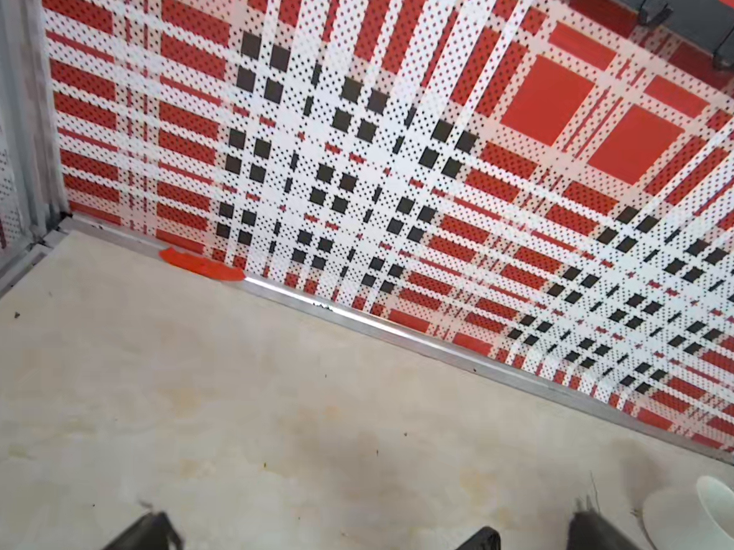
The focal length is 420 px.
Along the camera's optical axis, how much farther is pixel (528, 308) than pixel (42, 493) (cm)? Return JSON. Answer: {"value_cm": 30.4}
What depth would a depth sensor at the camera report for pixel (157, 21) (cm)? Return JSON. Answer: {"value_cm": 44.2}
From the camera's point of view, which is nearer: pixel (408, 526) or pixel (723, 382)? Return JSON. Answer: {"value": "pixel (408, 526)"}
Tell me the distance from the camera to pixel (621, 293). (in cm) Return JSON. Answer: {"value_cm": 60.8}
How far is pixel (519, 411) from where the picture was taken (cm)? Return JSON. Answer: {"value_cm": 60.8}
